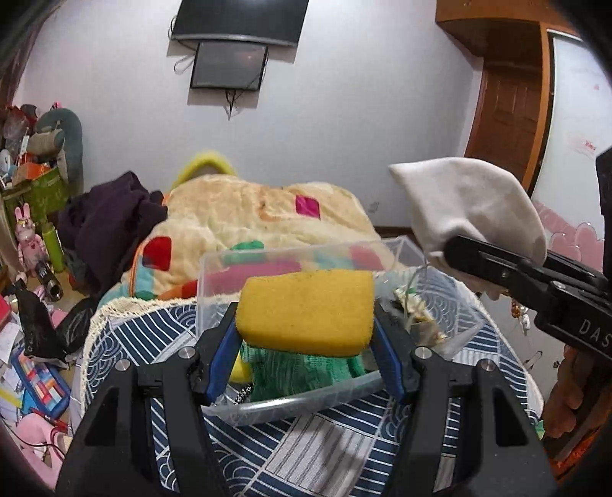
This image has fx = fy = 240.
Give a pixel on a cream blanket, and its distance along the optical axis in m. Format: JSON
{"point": [245, 218], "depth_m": 0.62}
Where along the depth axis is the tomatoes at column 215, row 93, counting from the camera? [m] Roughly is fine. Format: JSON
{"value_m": null}
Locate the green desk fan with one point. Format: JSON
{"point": null}
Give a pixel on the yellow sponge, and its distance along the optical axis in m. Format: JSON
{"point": [306, 311], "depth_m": 0.10}
